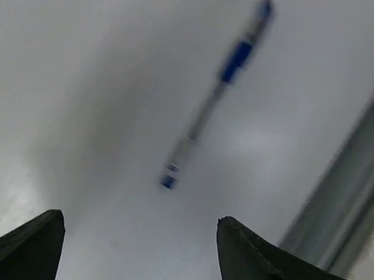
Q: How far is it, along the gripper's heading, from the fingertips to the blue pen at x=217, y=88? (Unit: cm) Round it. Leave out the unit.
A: 13
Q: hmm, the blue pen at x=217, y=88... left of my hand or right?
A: right
